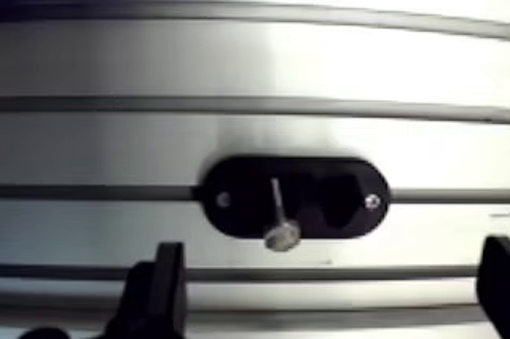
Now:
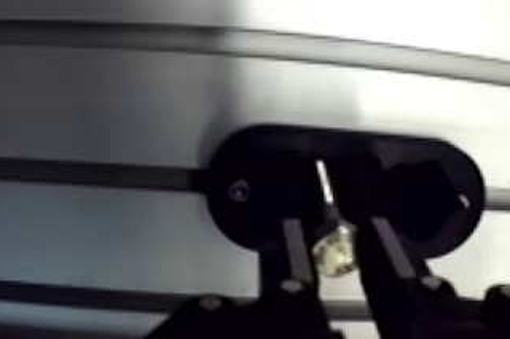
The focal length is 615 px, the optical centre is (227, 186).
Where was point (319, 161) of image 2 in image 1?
[274, 178]
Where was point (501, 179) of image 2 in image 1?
[405, 182]
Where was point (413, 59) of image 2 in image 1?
[336, 106]
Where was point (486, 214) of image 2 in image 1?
[394, 206]
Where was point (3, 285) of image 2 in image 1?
[69, 269]
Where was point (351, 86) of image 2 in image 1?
[293, 127]
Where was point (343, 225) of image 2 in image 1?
[285, 221]
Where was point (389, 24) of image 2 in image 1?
[316, 85]
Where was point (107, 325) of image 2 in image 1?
hidden
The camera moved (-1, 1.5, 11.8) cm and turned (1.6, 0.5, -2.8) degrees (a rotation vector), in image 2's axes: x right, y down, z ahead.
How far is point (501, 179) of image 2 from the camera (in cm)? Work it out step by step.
Match in image 1: (405, 182)
Lens distortion: too large to triangulate
Depth ~ 22.4 cm
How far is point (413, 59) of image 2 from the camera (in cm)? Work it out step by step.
Match in image 1: (336, 106)
Lens distortion: too large to triangulate
Depth ~ 21.4 cm
